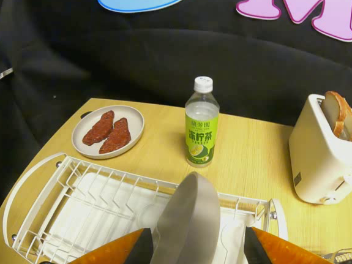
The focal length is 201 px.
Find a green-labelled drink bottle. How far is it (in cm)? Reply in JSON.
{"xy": [201, 122], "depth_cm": 32.2}
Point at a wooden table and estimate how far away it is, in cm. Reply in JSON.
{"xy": [259, 157], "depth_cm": 44.7}
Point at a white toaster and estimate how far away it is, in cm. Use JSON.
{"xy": [331, 158], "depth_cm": 27.0}
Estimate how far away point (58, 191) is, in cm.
33.8
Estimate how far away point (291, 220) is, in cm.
33.1
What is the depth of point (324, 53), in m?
0.414
